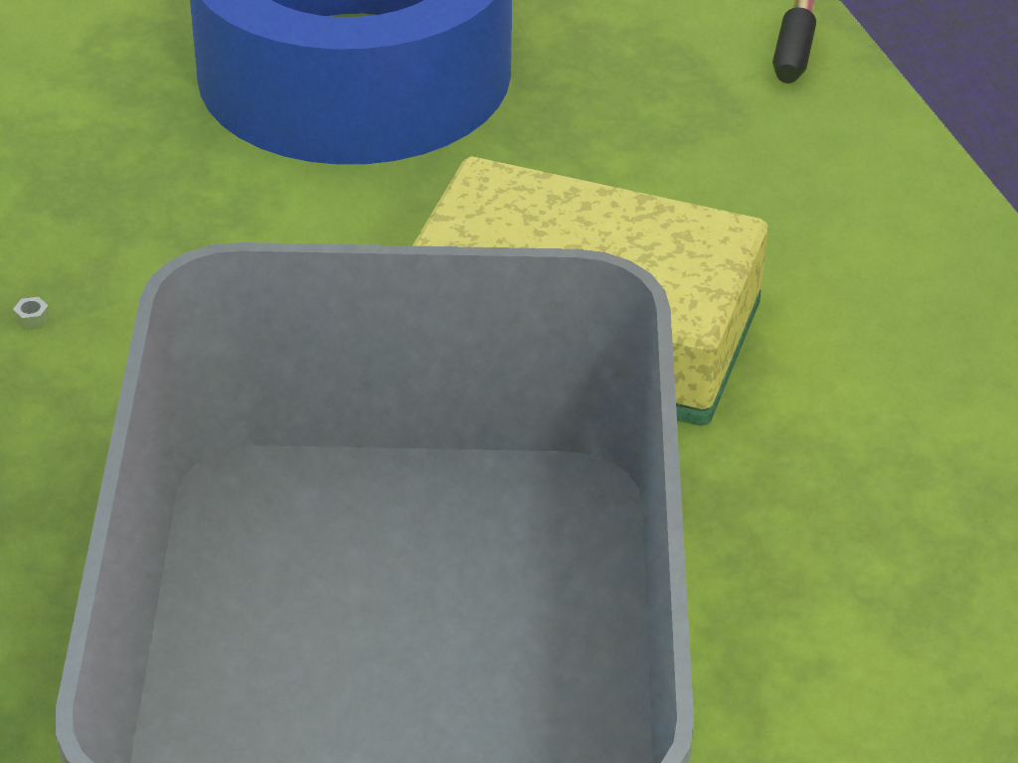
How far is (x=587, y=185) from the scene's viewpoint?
0.751 metres

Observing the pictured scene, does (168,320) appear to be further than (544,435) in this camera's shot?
No

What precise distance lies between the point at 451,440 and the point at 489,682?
9.2cm

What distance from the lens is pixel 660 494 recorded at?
1.984ft

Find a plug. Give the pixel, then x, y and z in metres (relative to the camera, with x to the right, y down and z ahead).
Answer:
(794, 41), at (0.104, -0.124, 0.851)

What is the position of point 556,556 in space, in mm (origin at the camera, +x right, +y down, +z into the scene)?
(14, 50, 671)

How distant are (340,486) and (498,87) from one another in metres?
0.202

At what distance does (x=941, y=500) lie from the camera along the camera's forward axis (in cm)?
69.4

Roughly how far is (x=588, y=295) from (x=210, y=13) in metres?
0.212

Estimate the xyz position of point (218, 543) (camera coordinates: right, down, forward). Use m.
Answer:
(-0.084, 0.047, 0.673)

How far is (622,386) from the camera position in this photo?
2.222ft

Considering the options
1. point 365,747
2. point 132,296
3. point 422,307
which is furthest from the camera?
point 132,296

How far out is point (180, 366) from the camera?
26.31 inches

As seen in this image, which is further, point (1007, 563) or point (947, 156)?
point (947, 156)

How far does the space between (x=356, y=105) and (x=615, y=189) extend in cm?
10.4

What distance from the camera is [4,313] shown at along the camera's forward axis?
0.752 metres

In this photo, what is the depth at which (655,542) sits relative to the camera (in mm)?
622

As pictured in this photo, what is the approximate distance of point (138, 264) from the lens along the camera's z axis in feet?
2.530
